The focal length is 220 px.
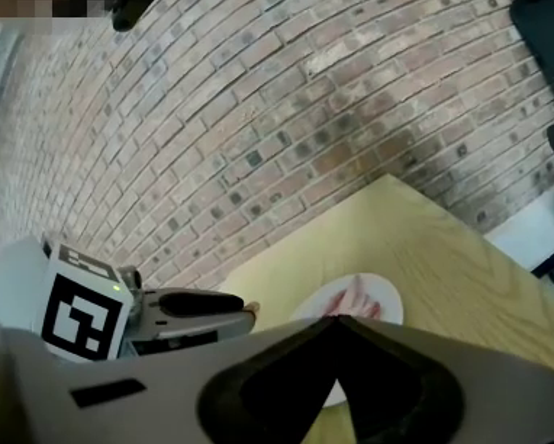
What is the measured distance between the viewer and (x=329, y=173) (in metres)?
0.588

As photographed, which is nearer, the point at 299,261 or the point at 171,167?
the point at 299,261

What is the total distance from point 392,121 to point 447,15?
1.224 ft

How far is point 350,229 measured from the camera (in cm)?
40.6

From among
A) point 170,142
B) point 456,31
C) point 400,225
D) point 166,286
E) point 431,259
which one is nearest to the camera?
point 431,259

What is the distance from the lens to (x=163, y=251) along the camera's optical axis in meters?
0.832

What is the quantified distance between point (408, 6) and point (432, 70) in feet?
0.653

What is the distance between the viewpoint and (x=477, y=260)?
0.144 meters

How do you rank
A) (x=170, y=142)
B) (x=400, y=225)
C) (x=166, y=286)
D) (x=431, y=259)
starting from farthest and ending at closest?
(x=166, y=286)
(x=170, y=142)
(x=400, y=225)
(x=431, y=259)

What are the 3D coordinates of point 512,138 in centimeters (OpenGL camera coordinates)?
(70.9, 25.6, -39.4)

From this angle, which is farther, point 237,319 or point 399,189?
point 399,189

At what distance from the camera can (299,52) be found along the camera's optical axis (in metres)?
0.485

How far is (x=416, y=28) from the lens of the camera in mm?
374

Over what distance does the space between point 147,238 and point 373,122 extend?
0.880 m

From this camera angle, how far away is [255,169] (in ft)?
2.079

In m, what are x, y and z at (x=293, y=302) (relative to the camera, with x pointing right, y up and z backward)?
(0.022, -0.123, -0.328)

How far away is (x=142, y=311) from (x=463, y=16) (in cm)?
91.6

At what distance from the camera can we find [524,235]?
1.512ft

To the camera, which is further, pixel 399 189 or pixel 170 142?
pixel 170 142

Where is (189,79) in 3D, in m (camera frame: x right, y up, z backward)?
(-0.278, 0.406, -0.576)

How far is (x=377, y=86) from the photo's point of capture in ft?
1.535

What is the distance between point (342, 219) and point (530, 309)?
0.406m

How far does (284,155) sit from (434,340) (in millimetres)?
583
